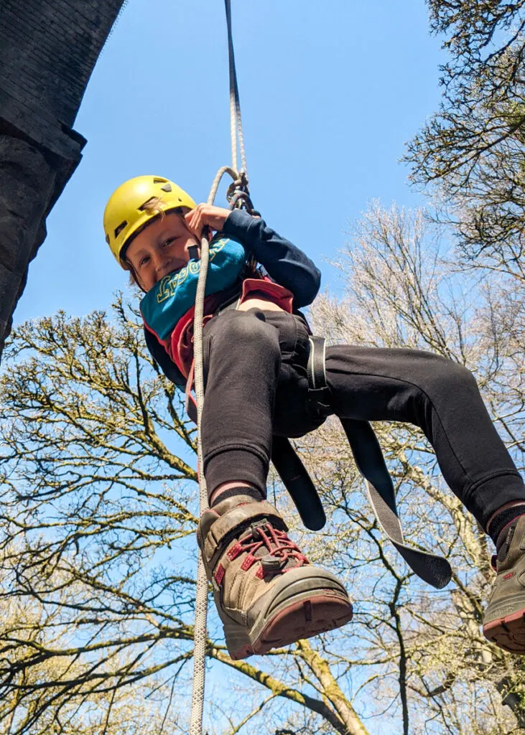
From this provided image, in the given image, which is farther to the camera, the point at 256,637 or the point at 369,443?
the point at 369,443

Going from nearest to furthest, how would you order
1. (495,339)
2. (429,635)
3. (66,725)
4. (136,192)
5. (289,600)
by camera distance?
(289,600) → (136,192) → (66,725) → (429,635) → (495,339)

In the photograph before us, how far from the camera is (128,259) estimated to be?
2.62 meters

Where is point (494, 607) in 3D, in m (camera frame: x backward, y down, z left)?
(-1.54, 0.51, -0.50)

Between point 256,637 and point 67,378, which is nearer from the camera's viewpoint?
point 256,637

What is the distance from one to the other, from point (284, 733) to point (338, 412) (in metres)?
4.03

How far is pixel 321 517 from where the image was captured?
2.27m

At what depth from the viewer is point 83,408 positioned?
7.37 metres

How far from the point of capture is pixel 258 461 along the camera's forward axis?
166 centimetres

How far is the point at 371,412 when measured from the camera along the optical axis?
2.02 meters

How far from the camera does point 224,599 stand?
1518mm

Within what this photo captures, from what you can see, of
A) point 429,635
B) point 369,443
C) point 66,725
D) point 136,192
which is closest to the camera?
point 369,443

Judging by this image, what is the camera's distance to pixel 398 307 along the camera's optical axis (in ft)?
33.0

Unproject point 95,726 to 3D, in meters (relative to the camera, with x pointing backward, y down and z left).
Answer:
(-6.16, 3.07, 1.43)

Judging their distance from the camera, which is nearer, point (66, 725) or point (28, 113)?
point (28, 113)

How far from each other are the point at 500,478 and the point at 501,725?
495cm

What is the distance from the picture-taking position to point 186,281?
2227 millimetres

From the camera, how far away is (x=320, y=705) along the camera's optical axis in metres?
6.68

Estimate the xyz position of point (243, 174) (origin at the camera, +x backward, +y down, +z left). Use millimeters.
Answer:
(-2596, -698, 67)

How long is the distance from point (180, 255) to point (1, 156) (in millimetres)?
657

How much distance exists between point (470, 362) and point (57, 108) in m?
7.55

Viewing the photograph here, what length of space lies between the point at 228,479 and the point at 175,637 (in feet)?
17.5

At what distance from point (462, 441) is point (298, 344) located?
0.54 m
